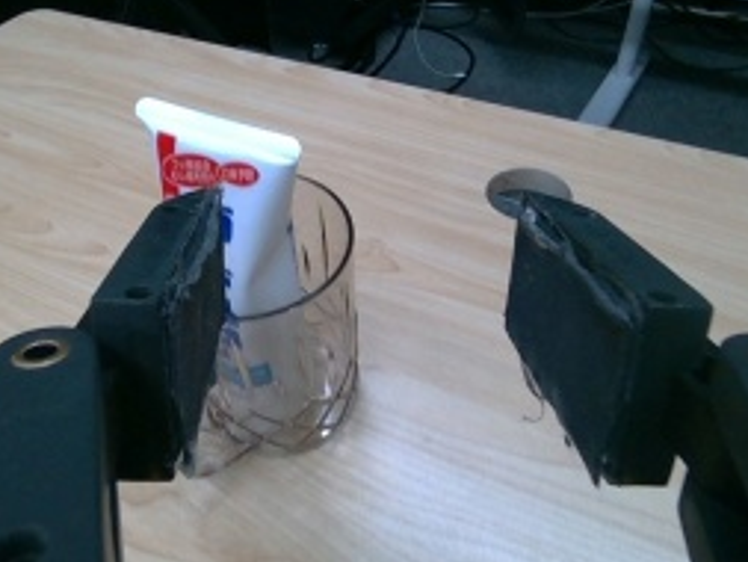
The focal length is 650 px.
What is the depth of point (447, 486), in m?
0.26
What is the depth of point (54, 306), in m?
0.36
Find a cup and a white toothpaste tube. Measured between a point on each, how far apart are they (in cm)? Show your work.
Cup: at (279, 418), depth ≈ 25.5 cm
White toothpaste tube: at (232, 155), depth ≈ 19.0 cm
Difference across the image ≈ 9.9 cm
Depth difference = 25.5 - 19.0 = 6.5 cm
Straight-line distance = sqrt(difference across the image^2 + depth difference^2) = sqrt(9.9^2 + 6.5^2) = 11.8 cm
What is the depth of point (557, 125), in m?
0.43
